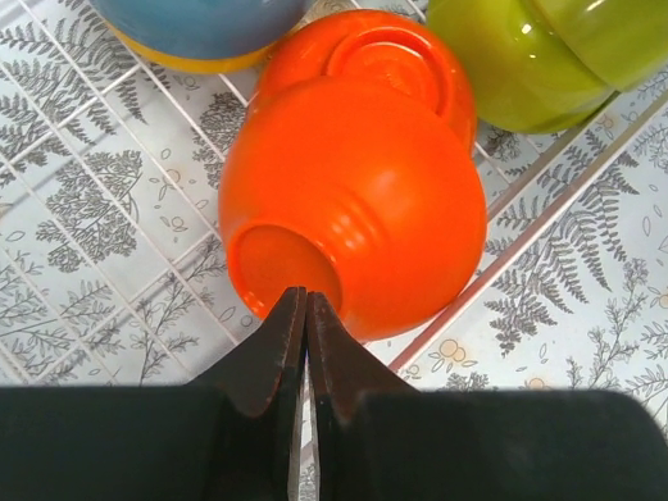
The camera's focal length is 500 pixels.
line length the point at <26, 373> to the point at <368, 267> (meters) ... 0.20
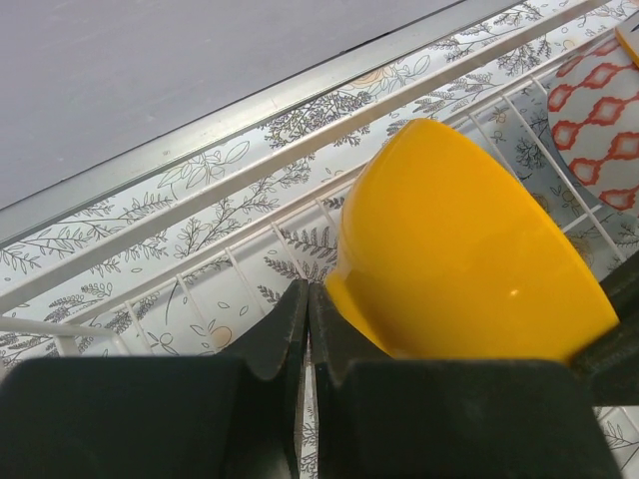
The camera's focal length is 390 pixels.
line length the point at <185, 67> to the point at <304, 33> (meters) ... 0.08
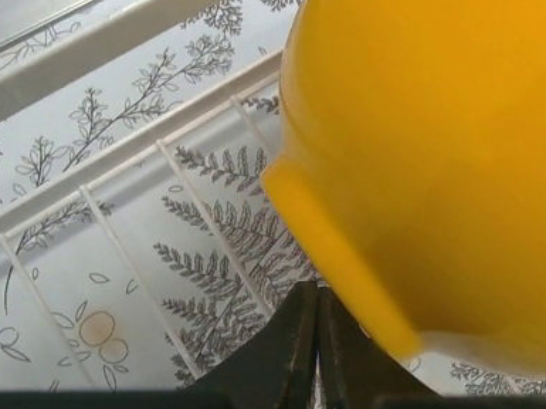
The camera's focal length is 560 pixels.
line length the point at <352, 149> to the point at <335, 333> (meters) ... 0.04
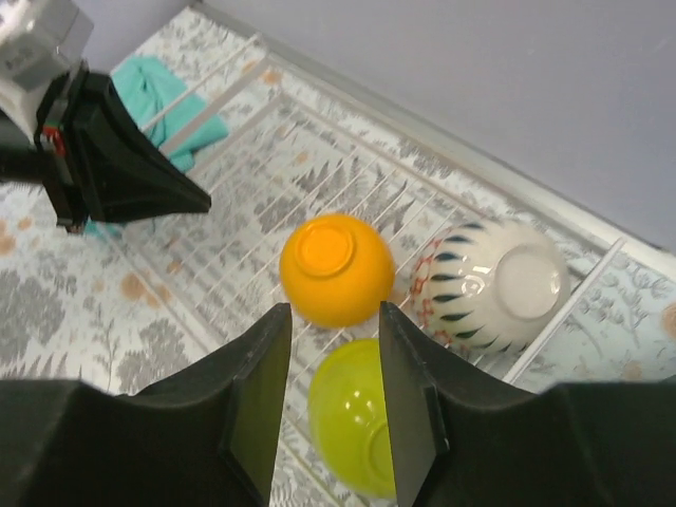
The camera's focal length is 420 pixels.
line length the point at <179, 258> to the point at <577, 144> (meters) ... 0.45
